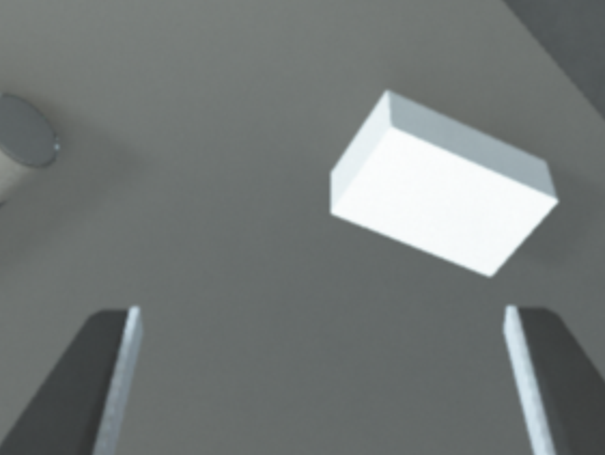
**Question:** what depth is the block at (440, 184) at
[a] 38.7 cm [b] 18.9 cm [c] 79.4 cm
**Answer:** [b]

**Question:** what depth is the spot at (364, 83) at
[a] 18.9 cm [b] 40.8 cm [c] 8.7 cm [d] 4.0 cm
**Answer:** [a]

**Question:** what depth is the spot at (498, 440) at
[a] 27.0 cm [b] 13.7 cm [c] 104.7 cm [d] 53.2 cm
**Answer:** [a]

